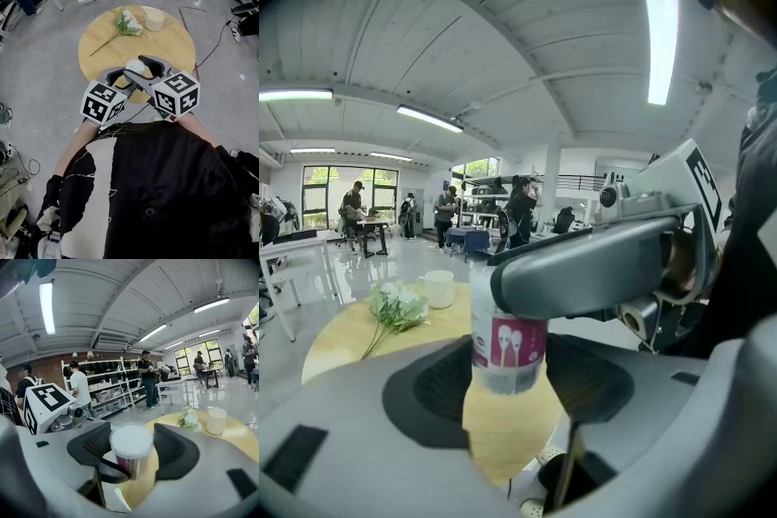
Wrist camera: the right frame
Along the camera's viewing axis, the surface at (374, 176) is 359 cm out.
Along the camera's viewing axis, the surface at (426, 179) is 482 cm out.
Along the camera's viewing axis, the surface at (548, 211) is 297 cm out.
Along the camera's viewing axis, the surface at (454, 263) is 289 cm out.
Along the camera's viewing axis, the surface at (549, 178) is 283 cm out.
